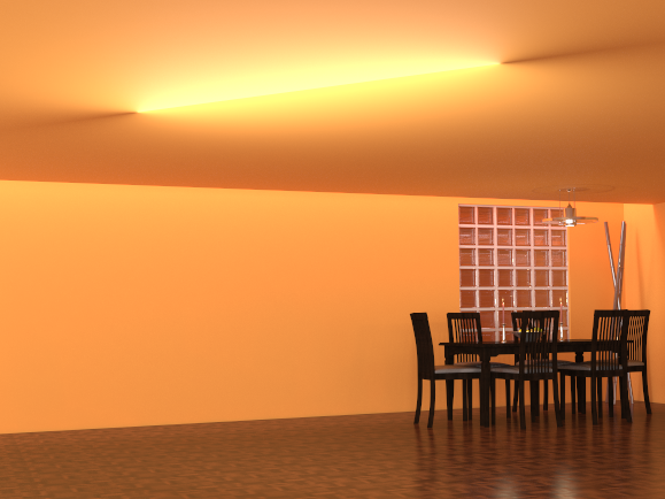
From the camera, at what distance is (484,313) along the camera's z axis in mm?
8551

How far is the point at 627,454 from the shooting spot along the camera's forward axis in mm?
5400

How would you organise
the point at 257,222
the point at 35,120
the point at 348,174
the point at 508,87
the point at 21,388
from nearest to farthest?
the point at 508,87 → the point at 35,120 → the point at 348,174 → the point at 21,388 → the point at 257,222

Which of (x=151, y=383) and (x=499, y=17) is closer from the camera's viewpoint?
(x=499, y=17)

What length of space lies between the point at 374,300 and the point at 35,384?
266 cm

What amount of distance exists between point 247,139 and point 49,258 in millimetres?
2584

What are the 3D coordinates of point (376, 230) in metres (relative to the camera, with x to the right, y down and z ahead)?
(0.36, -0.15, 8.26)

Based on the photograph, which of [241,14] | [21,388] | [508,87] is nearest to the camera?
[241,14]

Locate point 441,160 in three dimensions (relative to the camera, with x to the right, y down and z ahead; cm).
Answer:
(66, -54, 618)

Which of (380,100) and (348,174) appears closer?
(380,100)

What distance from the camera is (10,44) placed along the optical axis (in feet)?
11.8

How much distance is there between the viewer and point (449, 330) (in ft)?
25.8

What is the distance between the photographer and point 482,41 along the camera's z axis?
11.6 feet

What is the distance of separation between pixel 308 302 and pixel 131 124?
3.26 metres

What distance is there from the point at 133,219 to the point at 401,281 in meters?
2.18

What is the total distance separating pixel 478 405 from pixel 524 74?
4899mm

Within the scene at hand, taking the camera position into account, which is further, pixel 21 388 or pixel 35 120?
pixel 21 388

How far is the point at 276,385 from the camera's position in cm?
789

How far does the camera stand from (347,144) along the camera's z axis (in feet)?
18.4

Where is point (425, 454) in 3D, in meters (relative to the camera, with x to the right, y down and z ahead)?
(0.52, 1.14, 5.60)

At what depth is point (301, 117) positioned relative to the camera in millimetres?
4873

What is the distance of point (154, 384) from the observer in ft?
24.9

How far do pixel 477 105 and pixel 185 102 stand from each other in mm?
1293
